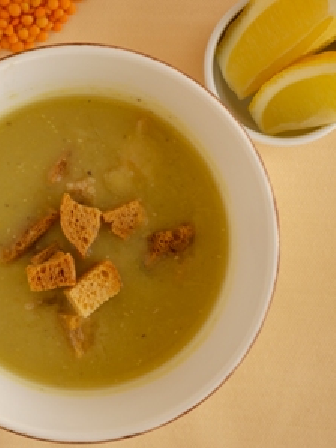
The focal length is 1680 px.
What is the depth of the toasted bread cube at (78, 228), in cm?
59.0
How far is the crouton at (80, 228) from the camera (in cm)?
59.0
